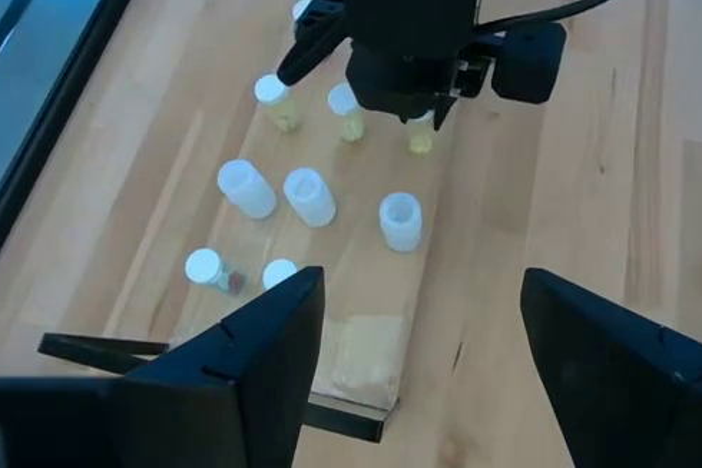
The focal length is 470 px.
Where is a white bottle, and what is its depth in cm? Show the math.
Position in the image: (244, 186)
Edge pixels: (232, 203), (261, 175)
Apparent size = √((261 − 232)² + (203 − 175)²) = 40 px
True size ≈ 3.3 cm
Distance from the camera = focal length × true size / apparent size = 470 × 3.3 / 40 = 38.8 cm
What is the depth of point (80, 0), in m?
1.668
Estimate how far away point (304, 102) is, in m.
0.463
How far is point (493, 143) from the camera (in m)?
0.482
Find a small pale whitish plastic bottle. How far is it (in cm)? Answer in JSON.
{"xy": [272, 93], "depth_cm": 39.6}
